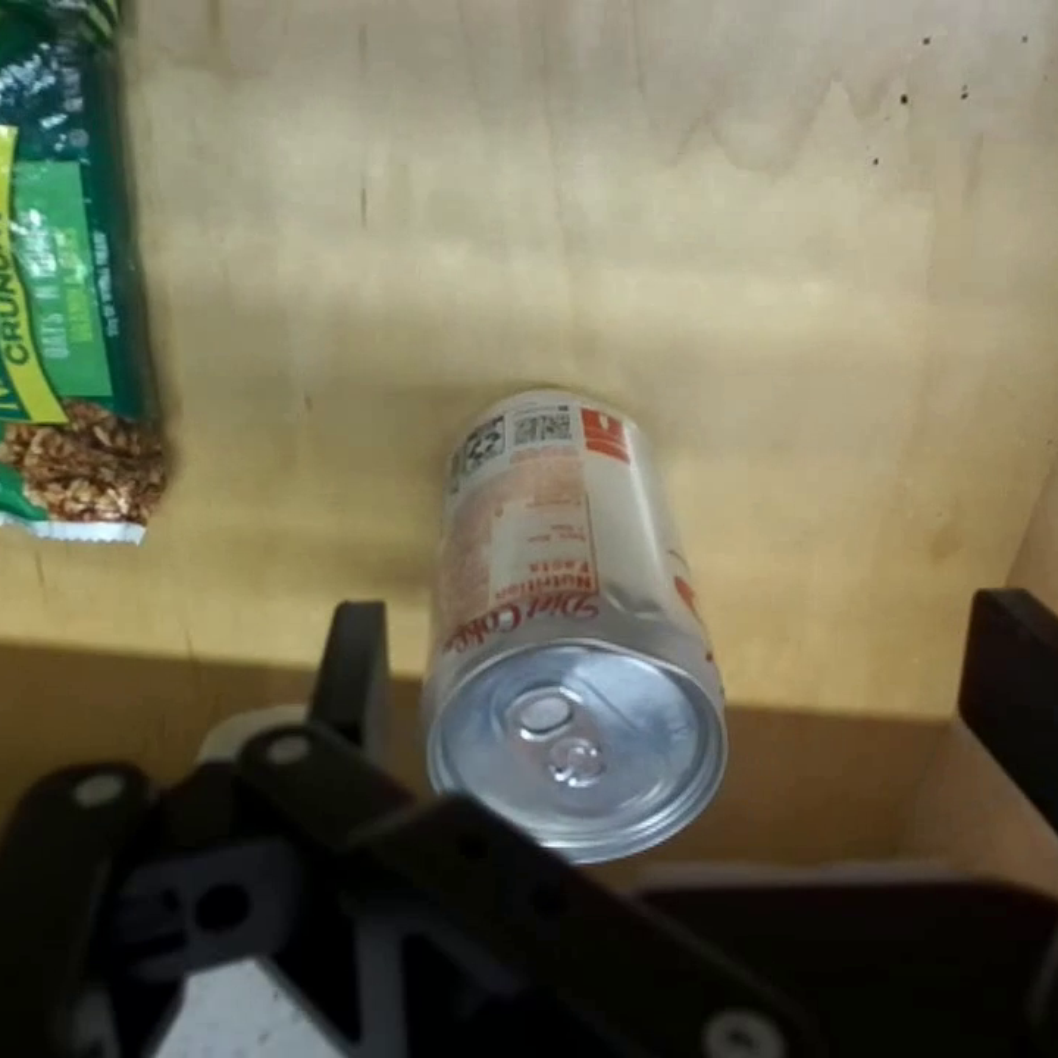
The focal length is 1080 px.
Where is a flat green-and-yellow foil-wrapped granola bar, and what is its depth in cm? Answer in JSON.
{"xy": [34, 279], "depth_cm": 22.5}
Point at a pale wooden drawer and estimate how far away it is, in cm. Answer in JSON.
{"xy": [791, 263], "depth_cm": 25.0}
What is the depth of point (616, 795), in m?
0.195
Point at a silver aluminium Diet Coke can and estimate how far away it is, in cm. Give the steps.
Location: (567, 625)
Endpoints: (432, 626), (704, 626)
Apparent size = 704 - 432 = 272 px
True size ≈ 5.0 cm
Depth = focal length · true size / apparent size = 1080 · 5.0 / 272 = 19.9 cm
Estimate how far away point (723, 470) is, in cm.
27.5
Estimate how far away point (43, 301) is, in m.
0.227
